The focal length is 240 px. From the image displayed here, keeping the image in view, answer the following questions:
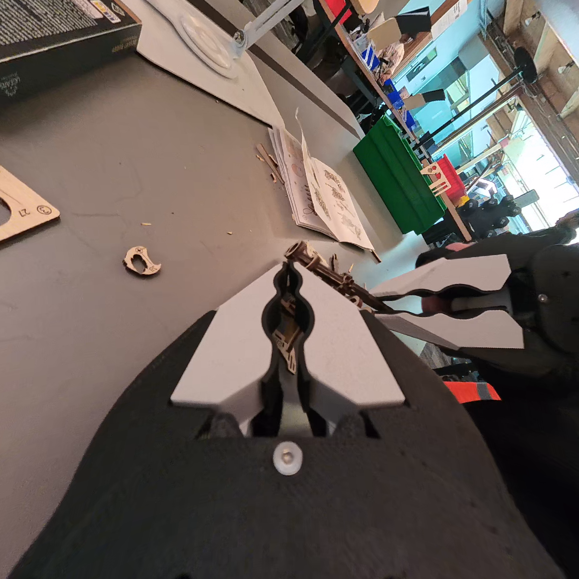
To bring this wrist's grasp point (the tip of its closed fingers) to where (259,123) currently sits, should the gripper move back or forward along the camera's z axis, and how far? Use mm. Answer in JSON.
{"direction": "forward", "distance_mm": 171}

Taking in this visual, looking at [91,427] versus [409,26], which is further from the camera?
[409,26]

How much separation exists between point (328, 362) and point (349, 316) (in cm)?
2.4

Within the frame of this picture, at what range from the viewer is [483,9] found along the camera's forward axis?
468.3cm

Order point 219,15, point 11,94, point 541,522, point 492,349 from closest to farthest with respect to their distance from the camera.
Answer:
point 11,94 < point 492,349 < point 541,522 < point 219,15

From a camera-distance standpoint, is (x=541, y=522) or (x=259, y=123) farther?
(x=259, y=123)

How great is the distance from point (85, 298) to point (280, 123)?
0.36 metres

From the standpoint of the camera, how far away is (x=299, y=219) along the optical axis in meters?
0.28

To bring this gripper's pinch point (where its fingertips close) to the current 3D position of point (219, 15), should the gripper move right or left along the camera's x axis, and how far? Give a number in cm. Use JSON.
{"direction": "left", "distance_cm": 11.0}

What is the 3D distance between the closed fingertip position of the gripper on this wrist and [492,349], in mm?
142

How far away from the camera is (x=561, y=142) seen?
4.77 meters

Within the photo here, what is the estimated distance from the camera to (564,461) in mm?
198

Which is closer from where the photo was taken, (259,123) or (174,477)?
(174,477)

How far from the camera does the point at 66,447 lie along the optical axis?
93mm

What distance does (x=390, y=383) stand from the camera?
68 millimetres

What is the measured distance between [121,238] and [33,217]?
35 millimetres

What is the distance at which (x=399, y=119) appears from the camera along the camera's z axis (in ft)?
9.85

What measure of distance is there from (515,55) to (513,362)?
172.33 inches

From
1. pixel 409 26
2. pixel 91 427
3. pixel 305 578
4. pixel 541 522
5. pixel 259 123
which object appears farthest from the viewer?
pixel 409 26

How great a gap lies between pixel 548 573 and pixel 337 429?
1.48 inches

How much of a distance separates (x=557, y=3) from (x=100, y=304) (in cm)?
543.5

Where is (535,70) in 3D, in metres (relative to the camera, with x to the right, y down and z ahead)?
(2.676, -2.384, 2.647)

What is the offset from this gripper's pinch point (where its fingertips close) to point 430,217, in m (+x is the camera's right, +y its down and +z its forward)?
(0.342, -0.159, 0.439)

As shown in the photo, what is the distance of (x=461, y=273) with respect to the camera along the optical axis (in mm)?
166

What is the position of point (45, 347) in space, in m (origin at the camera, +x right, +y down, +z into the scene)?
(-0.100, 0.024, 0.100)

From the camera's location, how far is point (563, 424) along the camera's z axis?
223 millimetres

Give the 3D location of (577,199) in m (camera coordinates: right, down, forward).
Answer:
(5.632, -1.752, 4.743)
